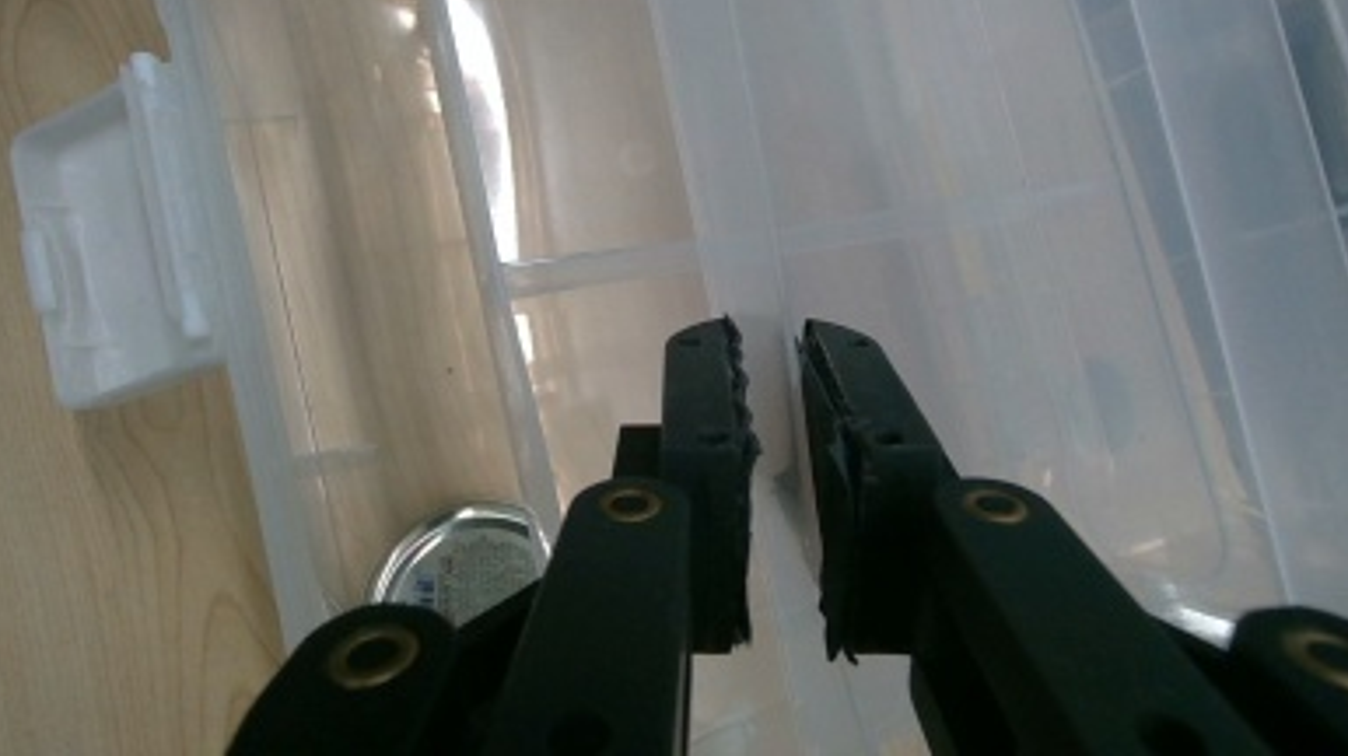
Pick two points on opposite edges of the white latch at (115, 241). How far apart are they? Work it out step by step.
True size: about 7.1 cm
Endpoints: (87, 100), (145, 391)
Apparent size = sqrt((145 - 87)^2 + (391 - 100)^2) = 297 px
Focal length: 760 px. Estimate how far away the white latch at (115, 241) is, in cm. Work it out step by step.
Depth = focal length * true size / apparent size = 760 * 7.1 / 297 = 18.2 cm
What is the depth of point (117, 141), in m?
0.179
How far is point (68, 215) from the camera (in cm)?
18.5
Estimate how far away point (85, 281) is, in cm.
18.3
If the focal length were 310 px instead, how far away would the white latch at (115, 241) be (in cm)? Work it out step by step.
Depth = focal length * true size / apparent size = 310 * 7.1 / 297 = 7.4 cm
